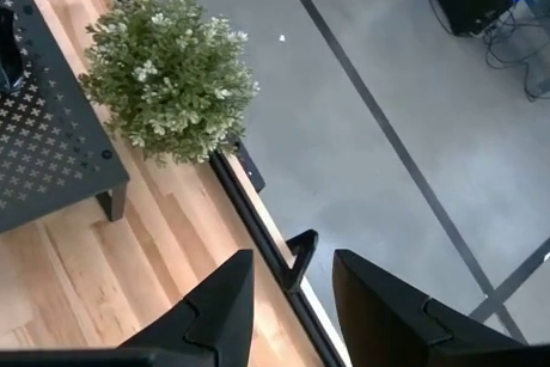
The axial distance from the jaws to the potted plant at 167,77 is 312 mm.
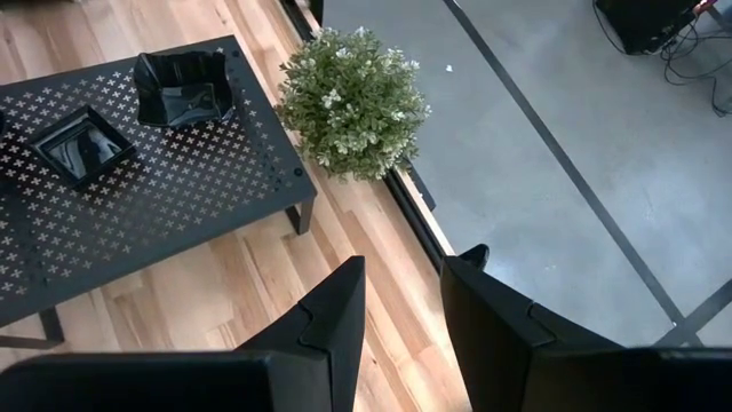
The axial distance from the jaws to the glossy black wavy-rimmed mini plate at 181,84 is 325 mm.
